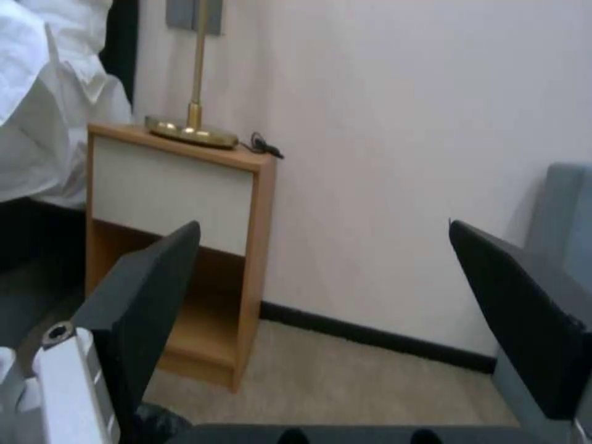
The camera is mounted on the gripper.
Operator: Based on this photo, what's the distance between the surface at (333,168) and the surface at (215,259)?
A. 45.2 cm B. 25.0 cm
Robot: A. 45.2 cm
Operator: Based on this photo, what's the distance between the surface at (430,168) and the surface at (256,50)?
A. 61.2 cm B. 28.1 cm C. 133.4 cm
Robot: A. 61.2 cm
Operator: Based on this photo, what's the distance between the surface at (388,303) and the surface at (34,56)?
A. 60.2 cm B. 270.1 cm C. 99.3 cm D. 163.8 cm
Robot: C. 99.3 cm
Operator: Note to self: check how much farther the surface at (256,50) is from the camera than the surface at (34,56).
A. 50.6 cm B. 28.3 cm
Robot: A. 50.6 cm
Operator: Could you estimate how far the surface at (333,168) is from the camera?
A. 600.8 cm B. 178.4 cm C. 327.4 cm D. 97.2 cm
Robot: D. 97.2 cm
